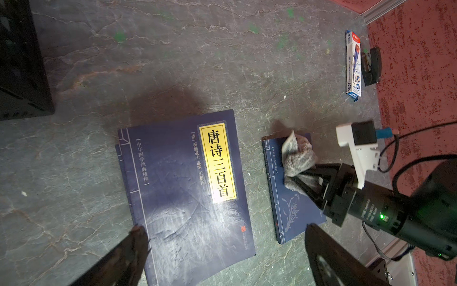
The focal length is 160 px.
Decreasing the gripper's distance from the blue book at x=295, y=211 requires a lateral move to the right.
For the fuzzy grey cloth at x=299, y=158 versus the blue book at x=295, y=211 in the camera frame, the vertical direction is up.
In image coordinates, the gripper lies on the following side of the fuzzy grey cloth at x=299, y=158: left.
